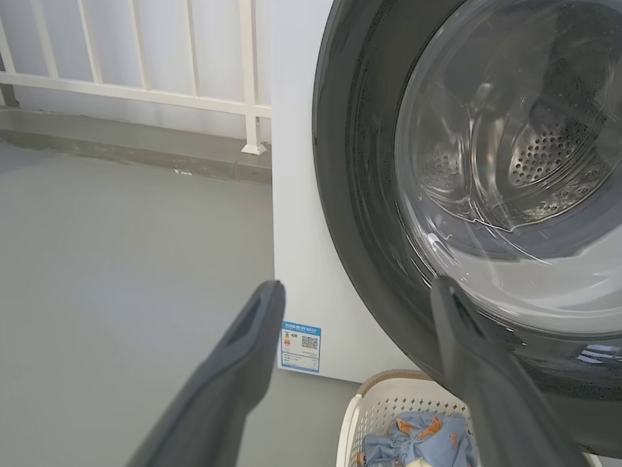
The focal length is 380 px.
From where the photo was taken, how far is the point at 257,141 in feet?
4.231

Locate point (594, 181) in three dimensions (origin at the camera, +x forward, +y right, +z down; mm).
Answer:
(405, 329, -61)

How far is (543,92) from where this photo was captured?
0.376 meters

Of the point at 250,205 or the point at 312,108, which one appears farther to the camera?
the point at 250,205

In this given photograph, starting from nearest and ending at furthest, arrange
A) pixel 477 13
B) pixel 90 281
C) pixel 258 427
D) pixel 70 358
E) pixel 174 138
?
pixel 477 13 → pixel 258 427 → pixel 70 358 → pixel 90 281 → pixel 174 138

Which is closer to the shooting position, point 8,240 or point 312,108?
point 312,108

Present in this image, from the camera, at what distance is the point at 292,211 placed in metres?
0.495

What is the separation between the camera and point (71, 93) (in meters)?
1.511

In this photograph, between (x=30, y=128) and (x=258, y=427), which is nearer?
(x=258, y=427)

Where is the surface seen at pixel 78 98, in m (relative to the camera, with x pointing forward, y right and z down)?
(1.515, -0.851, -0.497)

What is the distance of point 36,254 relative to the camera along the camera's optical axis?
3.182 ft

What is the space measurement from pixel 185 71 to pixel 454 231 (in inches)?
44.06

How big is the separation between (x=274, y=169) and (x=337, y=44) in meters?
0.167

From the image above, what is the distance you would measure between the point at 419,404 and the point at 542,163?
362 millimetres

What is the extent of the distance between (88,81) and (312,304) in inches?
50.10

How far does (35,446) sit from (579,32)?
0.841 m

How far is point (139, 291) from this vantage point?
865 millimetres

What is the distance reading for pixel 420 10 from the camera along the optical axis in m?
0.333

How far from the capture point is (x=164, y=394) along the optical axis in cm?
64.7

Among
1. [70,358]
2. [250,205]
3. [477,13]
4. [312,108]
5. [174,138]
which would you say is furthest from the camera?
[174,138]

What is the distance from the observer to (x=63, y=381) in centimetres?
67.4

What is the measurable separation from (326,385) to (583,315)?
0.409 m

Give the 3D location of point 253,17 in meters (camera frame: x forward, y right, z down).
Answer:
(1.083, -0.162, -0.602)
